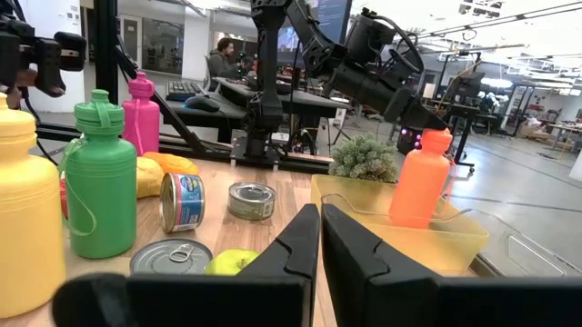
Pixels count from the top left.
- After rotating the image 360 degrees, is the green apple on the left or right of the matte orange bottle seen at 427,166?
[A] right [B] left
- [B]
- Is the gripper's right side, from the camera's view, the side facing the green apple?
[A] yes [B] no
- [B]
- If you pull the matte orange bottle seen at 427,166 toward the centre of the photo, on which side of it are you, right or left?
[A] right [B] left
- [B]
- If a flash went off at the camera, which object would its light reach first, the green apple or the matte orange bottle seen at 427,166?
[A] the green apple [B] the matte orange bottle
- [A]
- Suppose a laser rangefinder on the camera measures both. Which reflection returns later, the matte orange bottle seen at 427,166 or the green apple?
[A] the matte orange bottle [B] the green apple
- [A]
